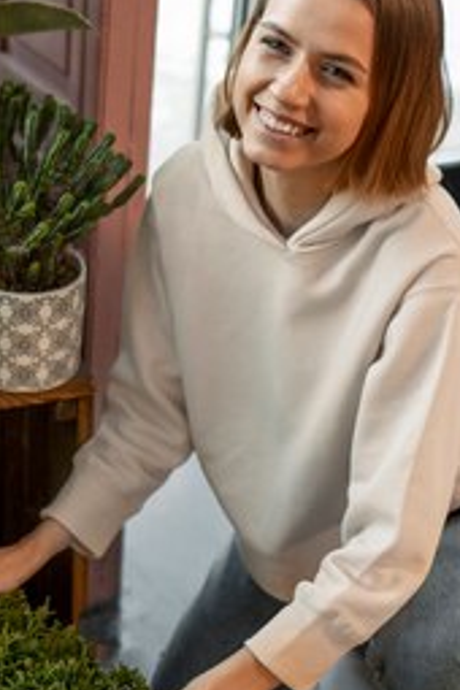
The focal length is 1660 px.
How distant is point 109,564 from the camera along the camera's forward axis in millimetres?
2357

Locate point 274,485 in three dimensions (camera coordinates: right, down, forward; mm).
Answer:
(48, 152, 1791)

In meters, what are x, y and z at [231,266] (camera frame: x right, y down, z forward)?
(0.00, -0.08, 1.75)

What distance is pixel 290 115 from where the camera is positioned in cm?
159

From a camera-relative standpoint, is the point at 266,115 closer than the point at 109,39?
Yes

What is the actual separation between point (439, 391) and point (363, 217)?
0.63 feet

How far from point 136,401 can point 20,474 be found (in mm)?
355

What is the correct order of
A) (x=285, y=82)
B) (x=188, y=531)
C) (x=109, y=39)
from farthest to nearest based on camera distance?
(x=188, y=531) → (x=109, y=39) → (x=285, y=82)

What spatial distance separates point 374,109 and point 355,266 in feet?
0.53

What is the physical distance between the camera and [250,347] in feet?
5.82

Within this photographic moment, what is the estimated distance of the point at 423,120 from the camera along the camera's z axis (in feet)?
5.30

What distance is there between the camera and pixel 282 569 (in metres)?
1.83

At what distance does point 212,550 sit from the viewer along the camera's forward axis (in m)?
2.54

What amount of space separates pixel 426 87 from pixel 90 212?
37cm

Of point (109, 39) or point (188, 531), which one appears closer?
point (109, 39)

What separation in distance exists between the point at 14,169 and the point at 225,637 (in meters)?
0.60

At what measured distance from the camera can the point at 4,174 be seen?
70.3 inches

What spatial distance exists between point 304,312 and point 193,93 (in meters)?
1.65

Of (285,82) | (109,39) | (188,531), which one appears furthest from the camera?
(188,531)

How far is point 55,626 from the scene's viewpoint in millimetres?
1803

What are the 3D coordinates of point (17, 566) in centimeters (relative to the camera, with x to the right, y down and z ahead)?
(-23, 24, 177)

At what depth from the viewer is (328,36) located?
5.15ft
